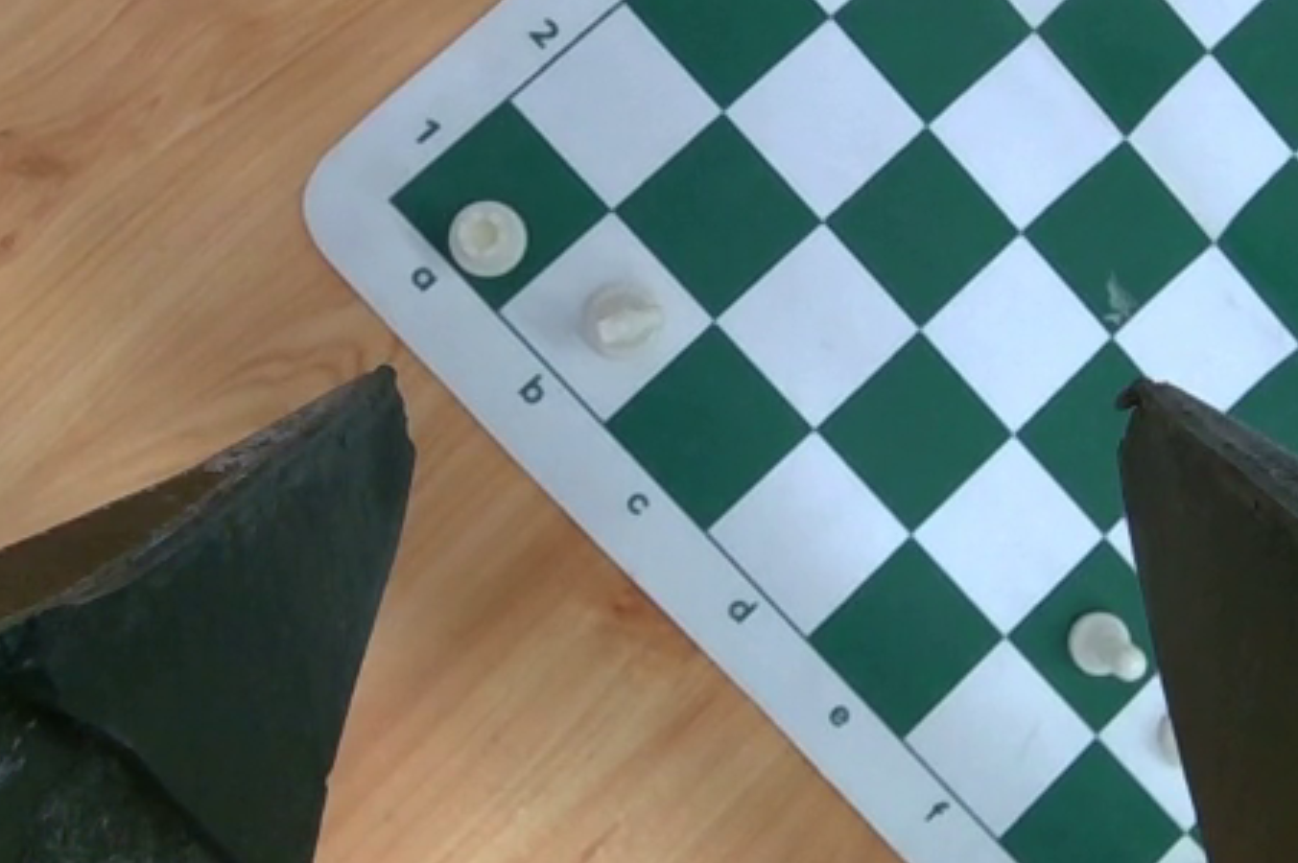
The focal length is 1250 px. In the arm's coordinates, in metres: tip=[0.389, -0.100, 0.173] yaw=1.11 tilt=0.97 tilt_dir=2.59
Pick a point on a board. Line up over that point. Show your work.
Board: pixel (954, 96)
Where the gripper would land: (681, 374)
Offset right in the picture ~ 0.069 m
Offset up in the picture ~ 0.072 m
Picture right, in the arm's axes = (cos(yaw), sin(yaw)) = (cos(1.11), sin(1.11)) = (0.445, 0.896)
Picture up, in the arm's axes = (-sin(yaw), cos(yaw)) = (-0.896, 0.445)
Move = offset right * picture right + offset up * picture up = 0.069 * (0.445, 0.896) + 0.072 * (-0.896, 0.445) = (-0.034, 0.094) m
Target = tip + move = (0.389, -0.100) + (-0.034, 0.094) = (0.355, -0.006) m
Distance to move = sqrt((-0.034)**2 + 0.094**2) = 0.100 m
Lined up before moving (within 0.02 m)? 0.100 >= 0.02, so no
